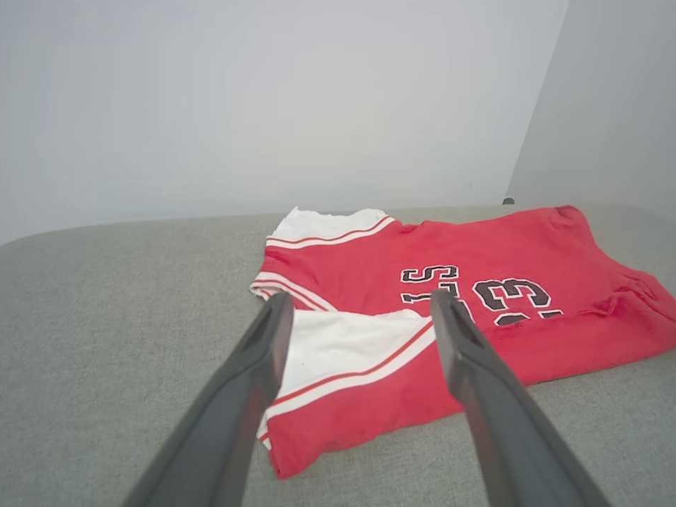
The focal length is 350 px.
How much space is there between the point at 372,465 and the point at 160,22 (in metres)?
0.639

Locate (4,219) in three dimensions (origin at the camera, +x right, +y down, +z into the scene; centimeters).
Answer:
(-61.7, -6.3, 65.7)

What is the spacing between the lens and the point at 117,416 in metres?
0.251

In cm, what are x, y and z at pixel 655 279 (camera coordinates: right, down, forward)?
(36.1, 3.0, 35.6)

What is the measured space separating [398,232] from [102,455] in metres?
0.348

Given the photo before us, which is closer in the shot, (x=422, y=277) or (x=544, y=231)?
(x=422, y=277)

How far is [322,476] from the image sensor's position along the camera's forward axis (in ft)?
0.740

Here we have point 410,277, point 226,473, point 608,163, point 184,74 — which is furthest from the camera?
point 608,163

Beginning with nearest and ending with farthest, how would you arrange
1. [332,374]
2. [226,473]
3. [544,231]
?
[226,473]
[332,374]
[544,231]

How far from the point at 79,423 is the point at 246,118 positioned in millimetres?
524

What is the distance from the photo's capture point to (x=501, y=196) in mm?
837

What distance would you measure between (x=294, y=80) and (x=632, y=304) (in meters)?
0.587

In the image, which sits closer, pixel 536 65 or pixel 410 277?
pixel 410 277

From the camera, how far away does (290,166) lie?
696 mm

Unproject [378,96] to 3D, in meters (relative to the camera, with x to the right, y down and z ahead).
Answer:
(0.077, -0.299, 0.643)

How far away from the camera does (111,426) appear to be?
0.806ft

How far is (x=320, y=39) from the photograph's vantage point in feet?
1.870

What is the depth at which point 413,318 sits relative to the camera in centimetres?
28.9

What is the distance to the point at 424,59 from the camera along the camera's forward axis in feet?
2.026

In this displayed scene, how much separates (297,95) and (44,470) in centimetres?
58.9

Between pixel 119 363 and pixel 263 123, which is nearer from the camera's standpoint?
pixel 119 363

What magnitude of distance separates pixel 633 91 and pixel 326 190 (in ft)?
2.546

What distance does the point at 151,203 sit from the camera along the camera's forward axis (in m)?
0.688
